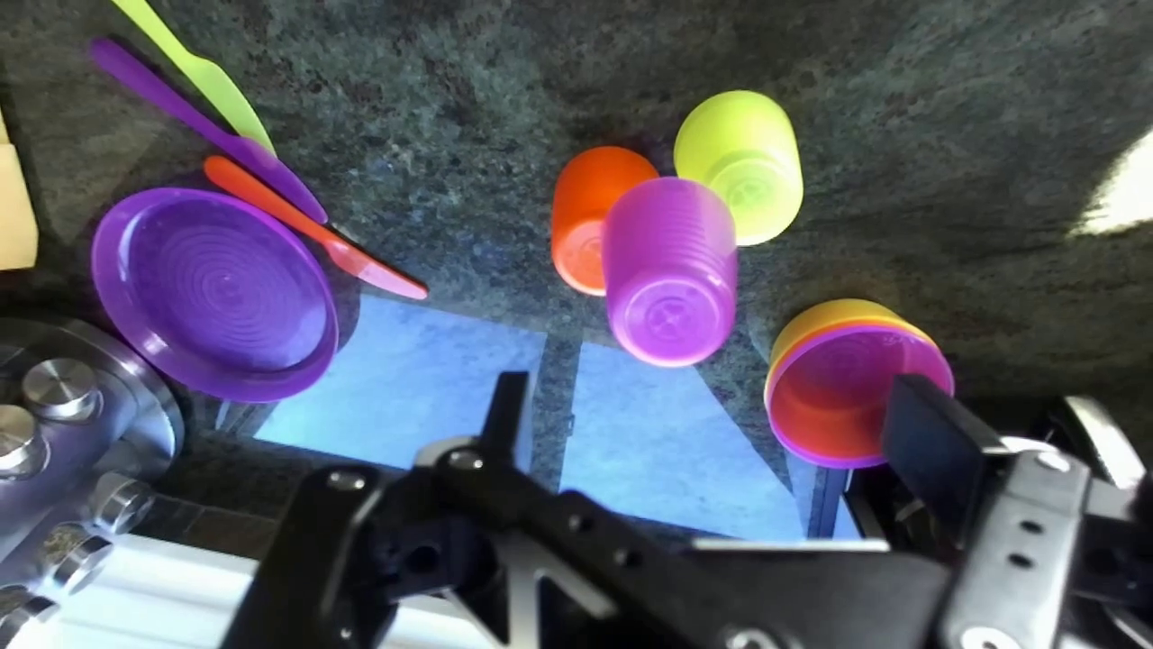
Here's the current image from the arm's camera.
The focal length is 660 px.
- Okay, the orange cup at (x=585, y=207) versus the purple plate: which one's closer to the camera?
= orange cup
- Teleop here, how wide is the purple cup at (x=670, y=261) so I can set the jaws? I need it in cm. Digits only.
= 6.3
- Which is closer: the purple cup at (x=670, y=261), the yellow cup at (x=735, y=145)?
= purple cup
- Let me know the length of the purple cup at (x=670, y=261). I need it in cm. Digits only.
= 9.3
